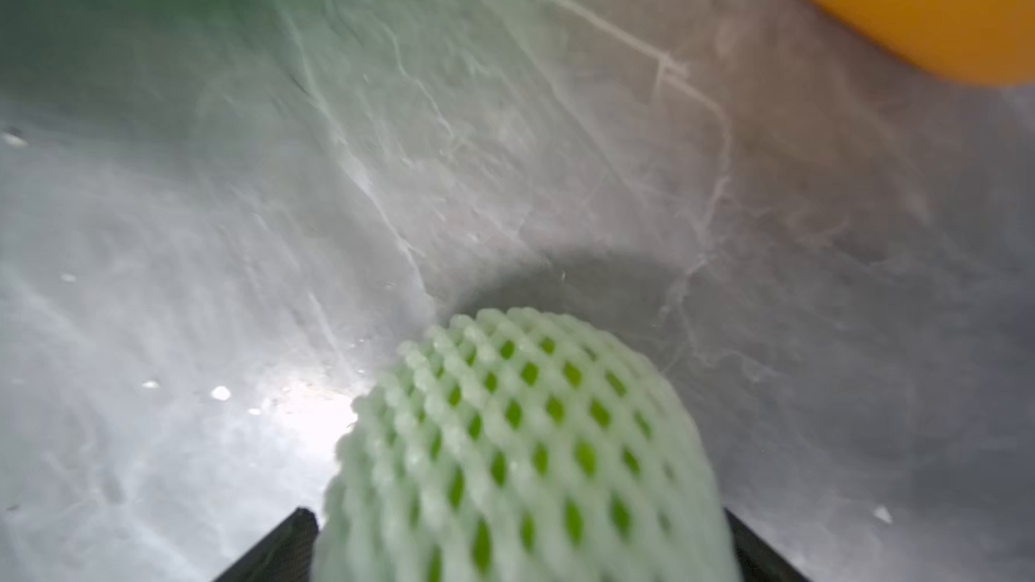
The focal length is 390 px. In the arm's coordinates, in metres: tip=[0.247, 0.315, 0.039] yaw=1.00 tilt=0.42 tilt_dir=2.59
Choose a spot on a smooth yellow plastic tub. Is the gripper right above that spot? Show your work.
Smooth yellow plastic tub: pixel (956, 22)
Going straight down, the gripper lands at: (503, 477)
Offset right in the picture ≈ 0.104 m
Offset up in the picture ≈ 0.114 m
Picture right, in the arm's axes = (cos(yaw), sin(yaw)) = (cos(1.00), sin(1.00)) = (0.540, 0.841)
Picture up, in the arm's axes = (-sin(yaw), cos(yaw)) = (-0.841, 0.540)
Move = offset right × picture right + offset up × picture up = 0.104 × (0.540, 0.841) + 0.114 × (-0.841, 0.540) = (-0.040, 0.149) m
Goal = tip + move = (0.247, 0.315) + (-0.040, 0.149) = (0.207, 0.464) m
Distance to move = √((-0.040)² + 0.149²) = 0.154 m
Lined up (within 0.02 m)? 0.154 ≥ 0.02, so no
